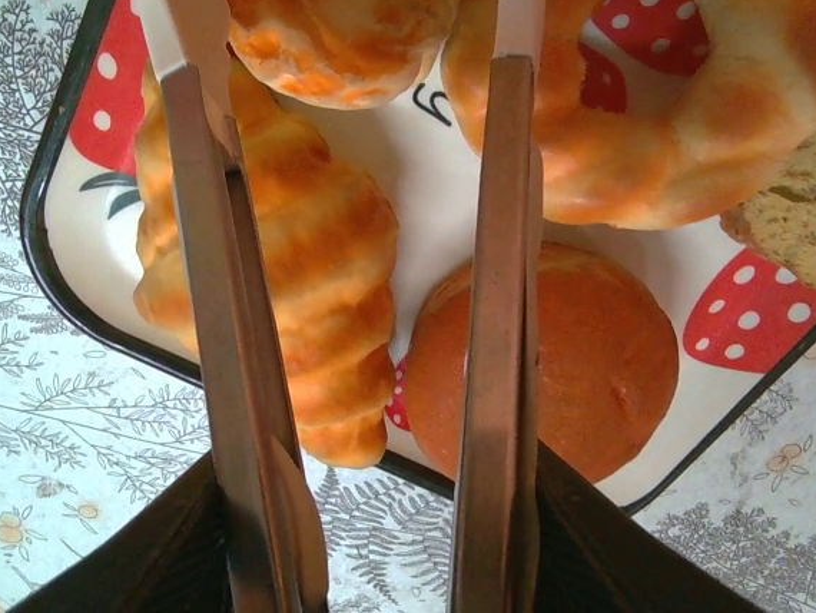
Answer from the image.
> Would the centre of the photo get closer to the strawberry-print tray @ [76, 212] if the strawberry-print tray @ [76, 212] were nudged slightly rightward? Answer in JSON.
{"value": "yes"}
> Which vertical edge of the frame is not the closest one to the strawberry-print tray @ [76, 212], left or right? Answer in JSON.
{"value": "right"}
